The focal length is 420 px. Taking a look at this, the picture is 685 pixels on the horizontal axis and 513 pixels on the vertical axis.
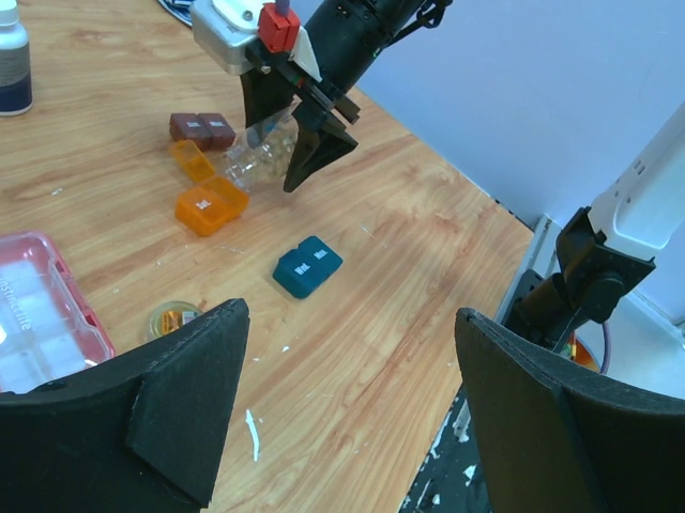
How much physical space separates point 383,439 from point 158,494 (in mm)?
257

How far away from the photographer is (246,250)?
375mm

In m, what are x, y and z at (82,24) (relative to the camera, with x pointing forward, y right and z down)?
(0.478, -0.308, -0.274)

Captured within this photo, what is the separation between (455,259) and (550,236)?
0.27m

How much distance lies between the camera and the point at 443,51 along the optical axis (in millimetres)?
708

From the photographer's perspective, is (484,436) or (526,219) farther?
(526,219)

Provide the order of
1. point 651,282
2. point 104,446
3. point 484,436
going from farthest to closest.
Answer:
point 651,282 → point 484,436 → point 104,446

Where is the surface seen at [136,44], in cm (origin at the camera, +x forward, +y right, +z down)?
(50.1, -25.8, -26.3)

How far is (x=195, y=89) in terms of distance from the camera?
19.60 inches

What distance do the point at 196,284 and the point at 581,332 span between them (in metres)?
0.48

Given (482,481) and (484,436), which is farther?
(482,481)

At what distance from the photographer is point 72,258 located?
0.30 meters

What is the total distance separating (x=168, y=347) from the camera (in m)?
0.10

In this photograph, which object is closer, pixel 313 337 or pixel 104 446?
pixel 104 446

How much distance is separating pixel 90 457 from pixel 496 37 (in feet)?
2.50

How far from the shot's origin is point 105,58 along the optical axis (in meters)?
0.46

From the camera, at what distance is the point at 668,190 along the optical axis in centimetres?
34.4

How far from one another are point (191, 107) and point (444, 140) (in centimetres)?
47.1

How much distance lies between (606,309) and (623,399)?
40.3 cm

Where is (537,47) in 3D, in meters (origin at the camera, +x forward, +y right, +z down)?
(0.638, 0.291, -0.329)

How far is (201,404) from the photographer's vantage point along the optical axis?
0.349ft

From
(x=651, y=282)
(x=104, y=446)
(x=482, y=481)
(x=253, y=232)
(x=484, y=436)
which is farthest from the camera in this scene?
(x=651, y=282)

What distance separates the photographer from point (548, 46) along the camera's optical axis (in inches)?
24.79
